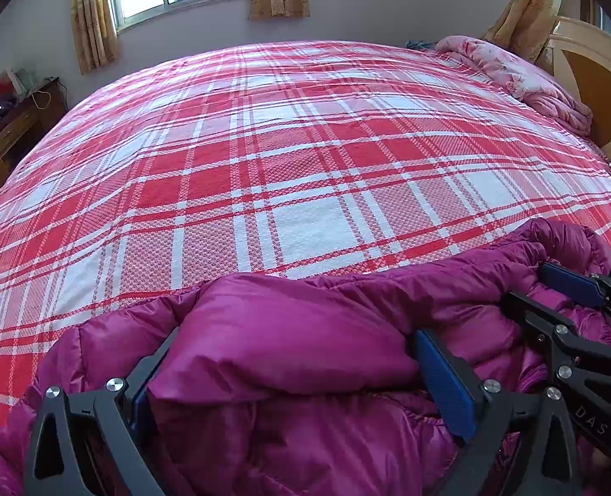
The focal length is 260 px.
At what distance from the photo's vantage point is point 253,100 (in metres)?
0.280

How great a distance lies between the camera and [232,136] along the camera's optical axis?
0.709ft

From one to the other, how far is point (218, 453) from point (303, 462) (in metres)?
0.029

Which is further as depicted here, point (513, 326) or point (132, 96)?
point (132, 96)

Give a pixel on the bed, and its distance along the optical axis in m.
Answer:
[299, 154], 0.193 m

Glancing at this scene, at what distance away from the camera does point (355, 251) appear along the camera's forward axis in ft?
0.453

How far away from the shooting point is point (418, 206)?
15.8cm

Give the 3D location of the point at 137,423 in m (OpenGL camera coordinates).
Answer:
(-0.049, -0.051, -0.051)

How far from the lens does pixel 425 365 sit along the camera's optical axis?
8.8 cm

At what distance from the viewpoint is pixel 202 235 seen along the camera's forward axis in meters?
0.143

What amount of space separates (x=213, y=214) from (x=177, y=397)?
0.114 meters

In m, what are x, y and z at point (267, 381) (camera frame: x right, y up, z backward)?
(-0.011, -0.040, -0.070)

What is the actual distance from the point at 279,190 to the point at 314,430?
0.458ft

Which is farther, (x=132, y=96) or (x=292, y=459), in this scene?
(x=132, y=96)

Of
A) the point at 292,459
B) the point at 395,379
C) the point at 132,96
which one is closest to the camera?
the point at 292,459

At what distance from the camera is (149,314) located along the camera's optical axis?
9.8 cm

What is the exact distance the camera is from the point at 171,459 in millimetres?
59
